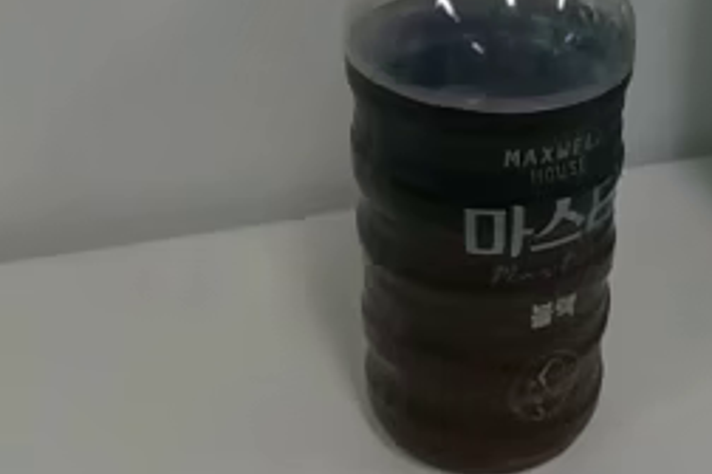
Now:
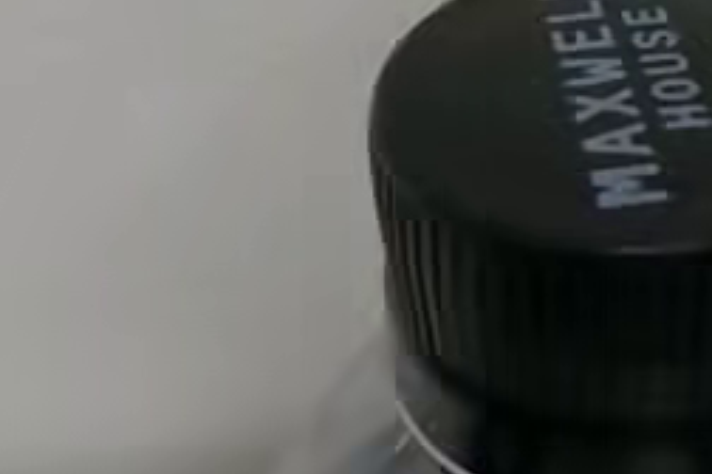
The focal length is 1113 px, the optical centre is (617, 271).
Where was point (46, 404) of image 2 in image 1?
[119, 159]
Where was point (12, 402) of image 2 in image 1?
[98, 155]
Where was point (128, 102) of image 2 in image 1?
out of view
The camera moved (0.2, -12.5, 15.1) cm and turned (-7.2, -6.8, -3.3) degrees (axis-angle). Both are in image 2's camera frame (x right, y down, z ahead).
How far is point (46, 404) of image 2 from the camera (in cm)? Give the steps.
Match in image 1: (119, 159)
Lens distortion: small
Without the rotation = (119, 159) rotated by (7.2, 6.8, 3.3) degrees = (272, -1)
Disparity in y = -1 - 404 = -405 px
Pixels from centre = -1 - 271 = -272 px
Depth = (focal length * move down - pixels from centre * move ahead) / disparity = (1113 * (-12.5) - (-272) * 15.1) / (-405) = (-13912.5 - (-4107.2)) / (-405) = -9805.3 / (-405) = 24.2 cm
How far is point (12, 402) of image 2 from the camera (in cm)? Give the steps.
Match in image 1: (98, 155)
Lens distortion: small
Without the rotation = (98, 155) rotated by (7.2, 6.8, 3.3) degrees = (253, -6)
Disparity in y = -6 - 402 = -408 px
Pixels from centre = -6 - 271 = -277 px
Depth = (focal length * move down - pixels from centre * move ahead) / disparity = (1113 * (-12.5) - (-277) * 15.1) / (-408) = (-13912.5 - (-4182.7)) / (-408) = -9729.8 / (-408) = 23.8 cm
